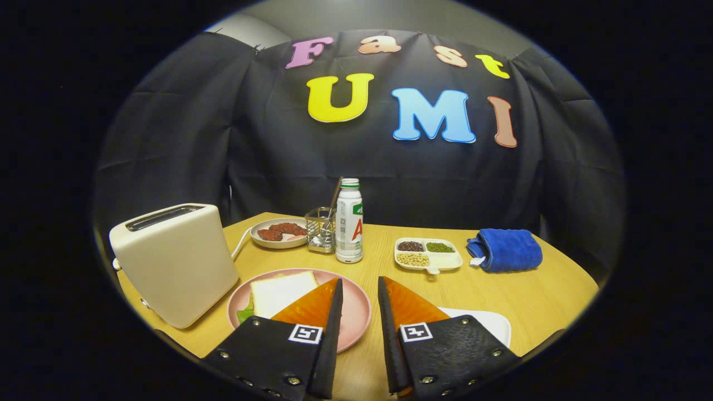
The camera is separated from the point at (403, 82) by 62.4 cm.
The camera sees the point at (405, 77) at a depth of 61.5 cm.
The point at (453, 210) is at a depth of 72.2 cm.
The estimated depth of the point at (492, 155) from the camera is 63.5 cm.
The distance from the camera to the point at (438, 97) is 61.6 cm.
